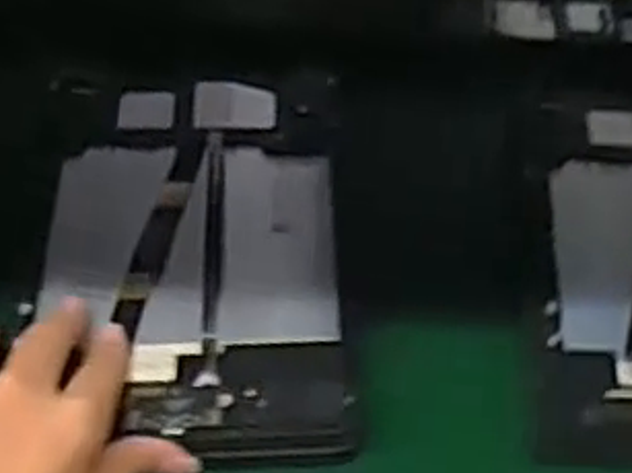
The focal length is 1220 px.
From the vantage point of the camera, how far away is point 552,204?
2.000ft

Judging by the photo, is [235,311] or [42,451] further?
[235,311]

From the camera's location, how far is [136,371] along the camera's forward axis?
53.4 centimetres

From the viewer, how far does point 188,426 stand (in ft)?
1.697

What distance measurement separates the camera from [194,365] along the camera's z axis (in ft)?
1.766

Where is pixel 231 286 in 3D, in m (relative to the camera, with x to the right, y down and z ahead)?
(-0.038, 0.023, 0.573)

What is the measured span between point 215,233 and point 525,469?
7.63 inches

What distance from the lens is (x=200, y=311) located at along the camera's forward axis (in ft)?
1.833

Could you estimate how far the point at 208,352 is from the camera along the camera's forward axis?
1.781 feet

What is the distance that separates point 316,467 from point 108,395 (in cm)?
9.3

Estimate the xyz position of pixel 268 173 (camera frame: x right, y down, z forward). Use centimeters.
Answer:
(-2.3, -3.2, 63.0)

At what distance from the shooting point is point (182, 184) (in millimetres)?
626

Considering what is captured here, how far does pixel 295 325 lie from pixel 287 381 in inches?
1.23

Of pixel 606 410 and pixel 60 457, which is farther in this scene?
pixel 606 410

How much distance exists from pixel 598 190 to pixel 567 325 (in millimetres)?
96

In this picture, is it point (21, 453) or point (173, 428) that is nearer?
point (21, 453)

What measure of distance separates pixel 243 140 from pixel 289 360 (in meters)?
0.150

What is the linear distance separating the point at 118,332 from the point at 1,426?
0.103 m

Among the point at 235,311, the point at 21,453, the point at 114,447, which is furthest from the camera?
the point at 235,311

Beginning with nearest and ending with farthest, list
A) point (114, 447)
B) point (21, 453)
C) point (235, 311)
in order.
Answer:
point (21, 453) → point (114, 447) → point (235, 311)

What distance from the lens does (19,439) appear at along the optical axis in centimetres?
45.0

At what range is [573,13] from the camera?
0.753 metres

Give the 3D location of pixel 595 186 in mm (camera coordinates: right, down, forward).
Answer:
(144, -26, 618)
